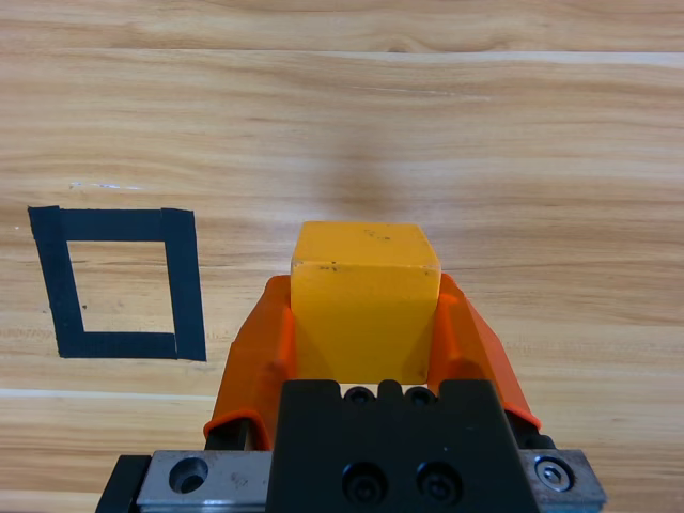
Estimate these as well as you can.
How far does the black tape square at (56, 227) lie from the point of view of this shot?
25.5 centimetres.
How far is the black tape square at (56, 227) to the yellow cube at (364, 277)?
23.1 centimetres.
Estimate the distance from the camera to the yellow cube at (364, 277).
11.5 centimetres.
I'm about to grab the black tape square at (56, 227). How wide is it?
10.1 centimetres.
